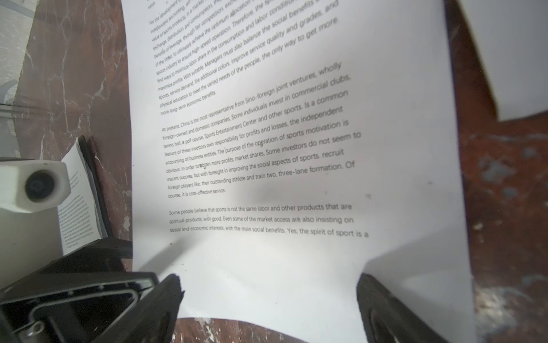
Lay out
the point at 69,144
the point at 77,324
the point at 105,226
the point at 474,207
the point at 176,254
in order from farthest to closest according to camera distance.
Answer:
the point at 69,144
the point at 105,226
the point at 176,254
the point at 77,324
the point at 474,207

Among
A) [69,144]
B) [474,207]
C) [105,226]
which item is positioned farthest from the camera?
[69,144]

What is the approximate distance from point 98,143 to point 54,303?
19.2 cm

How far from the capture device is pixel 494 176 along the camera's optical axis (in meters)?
0.069

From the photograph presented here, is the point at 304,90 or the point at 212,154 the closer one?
the point at 304,90

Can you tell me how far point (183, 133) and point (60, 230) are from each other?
1.360ft

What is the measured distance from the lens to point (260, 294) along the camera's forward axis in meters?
0.131

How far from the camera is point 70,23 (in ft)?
0.826

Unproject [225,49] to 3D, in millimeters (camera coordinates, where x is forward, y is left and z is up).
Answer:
(125, 27, 75)

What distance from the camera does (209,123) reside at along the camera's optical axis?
14.0 centimetres

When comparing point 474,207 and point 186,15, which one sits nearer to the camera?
point 474,207

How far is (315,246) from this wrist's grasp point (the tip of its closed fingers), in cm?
3.3

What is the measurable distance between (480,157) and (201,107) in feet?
0.493

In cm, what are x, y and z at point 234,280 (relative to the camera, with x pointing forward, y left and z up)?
(14.3, 2.4, -7.5)

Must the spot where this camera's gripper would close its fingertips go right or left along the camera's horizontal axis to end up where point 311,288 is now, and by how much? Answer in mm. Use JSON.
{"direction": "right", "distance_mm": 27}

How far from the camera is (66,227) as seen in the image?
34.6 cm

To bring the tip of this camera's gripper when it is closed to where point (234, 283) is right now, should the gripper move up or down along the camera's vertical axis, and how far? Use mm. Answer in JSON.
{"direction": "down", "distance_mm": 26}

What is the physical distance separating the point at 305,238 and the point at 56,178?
0.623ft

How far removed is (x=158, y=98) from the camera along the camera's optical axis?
6.63 inches

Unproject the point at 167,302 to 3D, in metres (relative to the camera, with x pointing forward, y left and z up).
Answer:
(0.082, 0.042, -0.052)

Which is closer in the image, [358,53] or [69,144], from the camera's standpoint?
[358,53]

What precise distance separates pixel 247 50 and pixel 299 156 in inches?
2.71

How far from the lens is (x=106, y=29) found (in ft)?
0.672

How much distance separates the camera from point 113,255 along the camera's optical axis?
0.535 feet

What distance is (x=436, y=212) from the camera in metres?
0.078

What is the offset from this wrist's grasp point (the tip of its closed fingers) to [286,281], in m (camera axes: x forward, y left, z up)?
(0.024, -0.013, -0.012)
